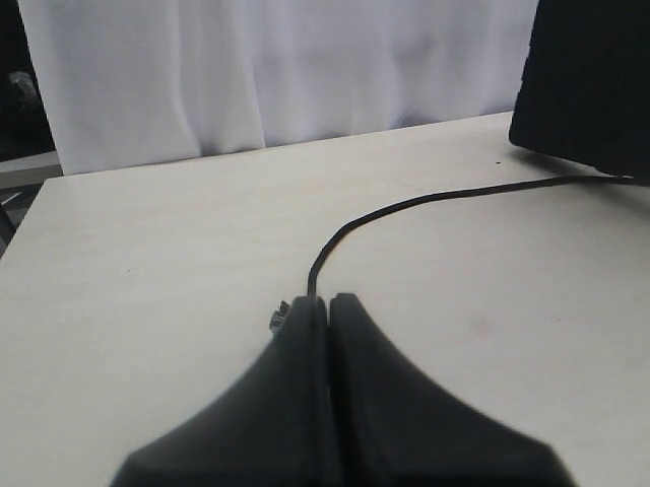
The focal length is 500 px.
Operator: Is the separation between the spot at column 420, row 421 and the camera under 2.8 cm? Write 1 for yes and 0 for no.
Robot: 0
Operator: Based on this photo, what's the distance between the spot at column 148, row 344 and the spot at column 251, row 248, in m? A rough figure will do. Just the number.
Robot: 0.14
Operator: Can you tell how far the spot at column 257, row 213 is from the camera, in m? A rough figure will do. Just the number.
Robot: 0.53
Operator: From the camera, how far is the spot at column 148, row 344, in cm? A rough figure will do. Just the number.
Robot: 38
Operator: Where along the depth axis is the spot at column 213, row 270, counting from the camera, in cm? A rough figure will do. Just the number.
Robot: 45
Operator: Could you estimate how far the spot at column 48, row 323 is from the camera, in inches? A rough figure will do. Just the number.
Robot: 16
